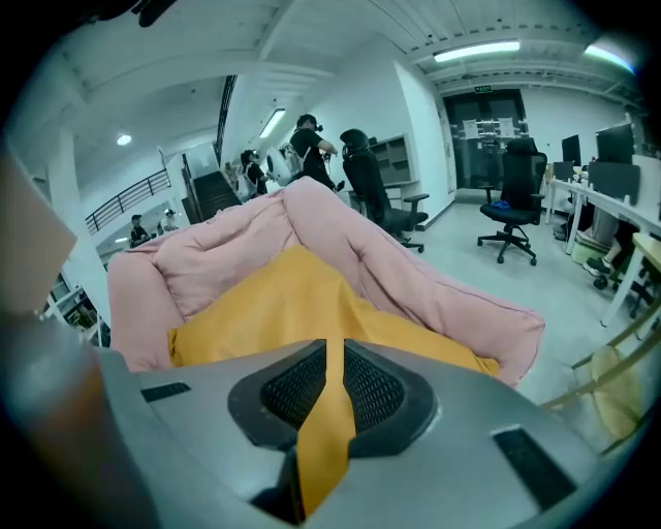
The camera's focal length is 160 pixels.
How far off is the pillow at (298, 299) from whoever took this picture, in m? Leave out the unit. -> 0.249
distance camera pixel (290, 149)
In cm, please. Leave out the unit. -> 127.1
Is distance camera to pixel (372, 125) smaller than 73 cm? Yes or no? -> no
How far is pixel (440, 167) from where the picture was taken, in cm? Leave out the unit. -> 200.2
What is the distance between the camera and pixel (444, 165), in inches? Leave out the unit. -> 83.8
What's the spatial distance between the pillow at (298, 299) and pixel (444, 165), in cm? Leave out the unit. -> 326.8
